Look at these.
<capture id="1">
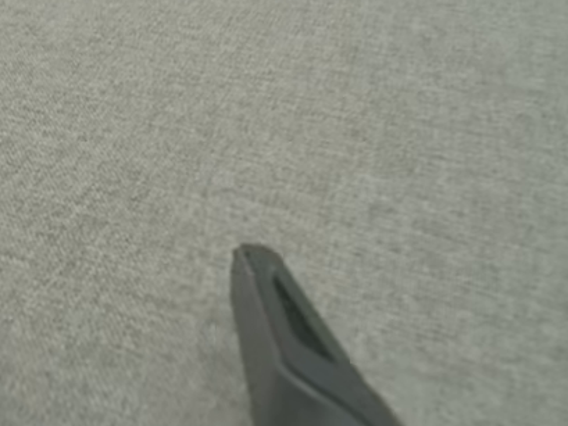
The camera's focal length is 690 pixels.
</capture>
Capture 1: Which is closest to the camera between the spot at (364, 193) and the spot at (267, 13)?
the spot at (364, 193)

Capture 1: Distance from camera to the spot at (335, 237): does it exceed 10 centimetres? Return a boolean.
true

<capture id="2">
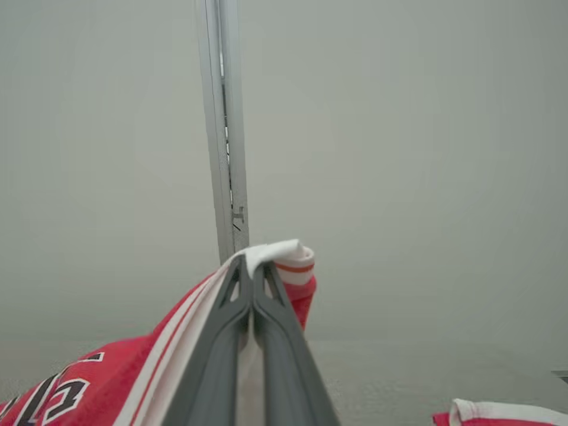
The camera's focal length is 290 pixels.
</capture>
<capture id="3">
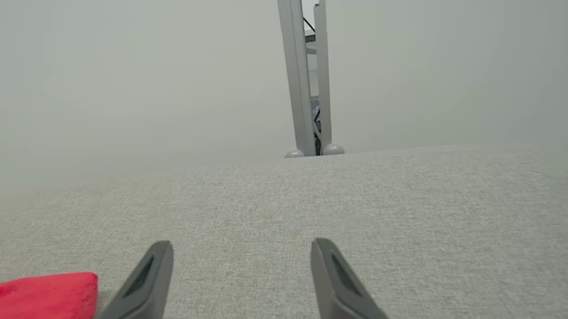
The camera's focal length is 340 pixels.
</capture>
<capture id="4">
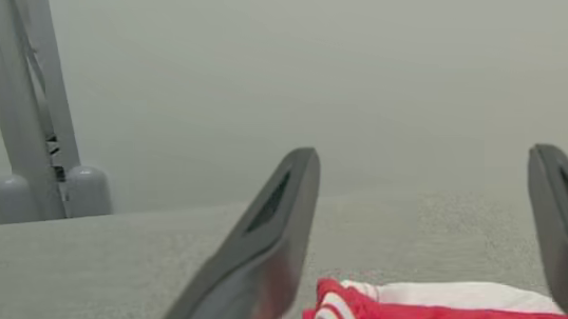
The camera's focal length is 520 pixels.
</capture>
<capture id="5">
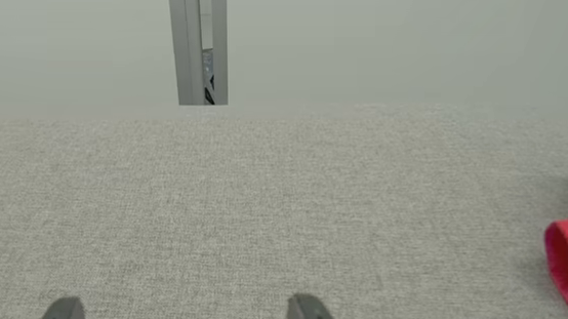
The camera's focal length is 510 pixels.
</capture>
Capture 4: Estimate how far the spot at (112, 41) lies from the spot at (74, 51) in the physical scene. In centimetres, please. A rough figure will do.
4 centimetres

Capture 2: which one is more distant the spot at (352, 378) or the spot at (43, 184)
the spot at (43, 184)

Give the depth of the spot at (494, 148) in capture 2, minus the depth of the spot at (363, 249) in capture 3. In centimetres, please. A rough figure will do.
35 centimetres

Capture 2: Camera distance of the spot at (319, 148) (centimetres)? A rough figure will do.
59 centimetres

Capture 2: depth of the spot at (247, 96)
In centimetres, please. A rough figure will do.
57 centimetres

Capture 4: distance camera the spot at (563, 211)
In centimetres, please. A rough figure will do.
8 centimetres

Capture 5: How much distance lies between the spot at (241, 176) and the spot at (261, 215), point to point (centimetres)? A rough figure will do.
4 centimetres

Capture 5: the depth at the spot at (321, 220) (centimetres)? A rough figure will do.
25 centimetres

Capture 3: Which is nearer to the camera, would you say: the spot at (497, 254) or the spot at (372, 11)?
the spot at (497, 254)

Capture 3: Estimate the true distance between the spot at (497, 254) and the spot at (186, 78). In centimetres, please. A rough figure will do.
54 centimetres

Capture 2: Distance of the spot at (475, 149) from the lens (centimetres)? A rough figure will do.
58 centimetres

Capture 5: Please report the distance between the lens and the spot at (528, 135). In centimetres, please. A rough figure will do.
35 centimetres

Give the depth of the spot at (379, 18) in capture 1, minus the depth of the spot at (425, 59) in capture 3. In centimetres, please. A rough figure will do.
-39 centimetres

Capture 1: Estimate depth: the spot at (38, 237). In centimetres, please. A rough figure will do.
12 centimetres

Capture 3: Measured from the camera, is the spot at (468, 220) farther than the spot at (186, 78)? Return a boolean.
false

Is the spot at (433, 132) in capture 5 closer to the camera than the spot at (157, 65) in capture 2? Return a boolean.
true

